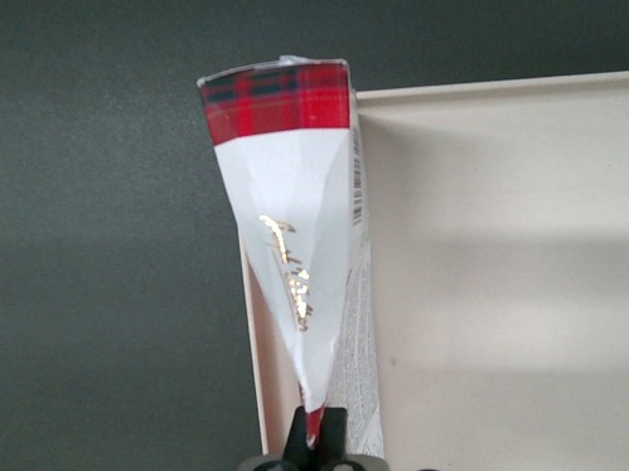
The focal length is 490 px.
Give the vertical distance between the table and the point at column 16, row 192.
0.0 in
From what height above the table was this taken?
9.3 in
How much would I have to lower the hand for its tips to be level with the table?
3.4 in
